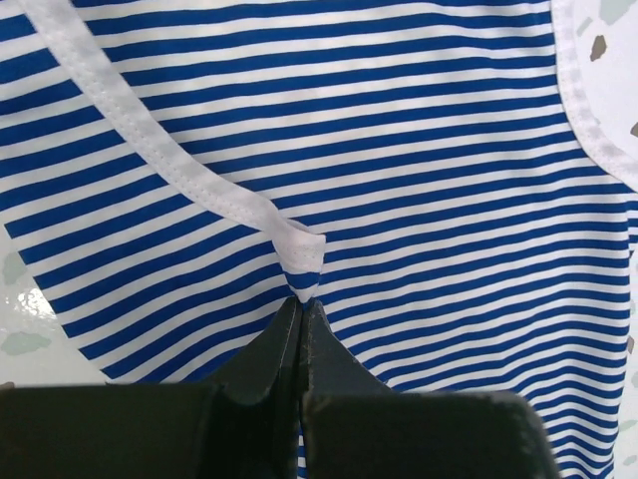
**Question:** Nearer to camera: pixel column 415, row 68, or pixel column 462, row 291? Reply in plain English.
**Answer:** It looks like pixel column 415, row 68 is nearer.

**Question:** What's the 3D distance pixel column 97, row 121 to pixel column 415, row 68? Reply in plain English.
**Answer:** Around 127 millimetres.

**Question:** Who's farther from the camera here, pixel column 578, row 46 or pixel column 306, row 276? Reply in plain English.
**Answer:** Pixel column 578, row 46 is further away.

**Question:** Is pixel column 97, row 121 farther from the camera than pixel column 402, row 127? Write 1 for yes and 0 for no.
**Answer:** 0

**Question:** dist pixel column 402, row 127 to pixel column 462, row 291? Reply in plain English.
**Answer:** About 84 millimetres, straight-line.

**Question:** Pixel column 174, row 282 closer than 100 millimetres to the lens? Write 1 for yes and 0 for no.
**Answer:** 0

